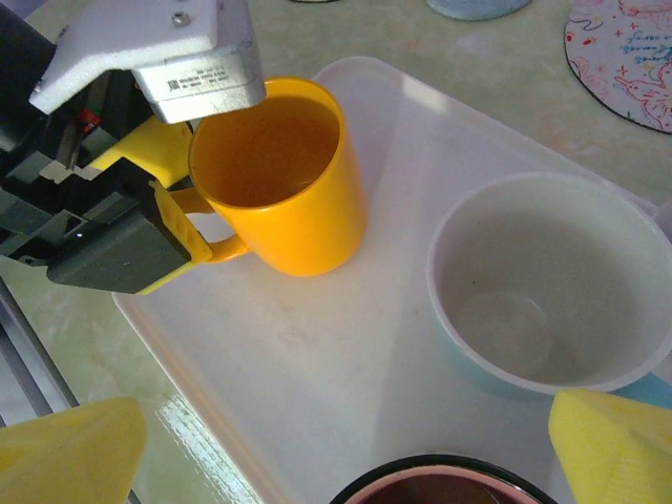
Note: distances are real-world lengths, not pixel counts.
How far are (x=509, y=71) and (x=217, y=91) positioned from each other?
0.841ft

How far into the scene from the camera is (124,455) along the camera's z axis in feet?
0.284

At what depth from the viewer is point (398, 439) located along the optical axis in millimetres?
222

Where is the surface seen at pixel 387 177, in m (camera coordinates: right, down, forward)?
(0.035, -0.053, 0.292)

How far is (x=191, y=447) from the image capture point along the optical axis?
0.244m

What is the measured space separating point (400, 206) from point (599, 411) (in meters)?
0.213

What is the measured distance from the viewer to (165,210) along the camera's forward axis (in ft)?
0.563

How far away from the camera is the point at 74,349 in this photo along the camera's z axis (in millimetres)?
289

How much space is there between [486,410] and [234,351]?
0.154 m

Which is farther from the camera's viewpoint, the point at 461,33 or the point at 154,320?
the point at 461,33

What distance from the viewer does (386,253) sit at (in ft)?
0.882

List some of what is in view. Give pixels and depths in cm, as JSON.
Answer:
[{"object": "white plastic tray", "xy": [347, 347], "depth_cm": 24.9}, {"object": "yellow plastic mug", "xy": [278, 179], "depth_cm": 27.9}]

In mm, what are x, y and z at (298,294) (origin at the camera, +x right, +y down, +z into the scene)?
(-26, 27, 269)

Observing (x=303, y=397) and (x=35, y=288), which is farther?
(x=35, y=288)

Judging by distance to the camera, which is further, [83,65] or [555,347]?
[555,347]

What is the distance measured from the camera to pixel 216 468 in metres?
0.236

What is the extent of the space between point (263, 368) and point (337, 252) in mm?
87

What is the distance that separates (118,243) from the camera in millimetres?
162
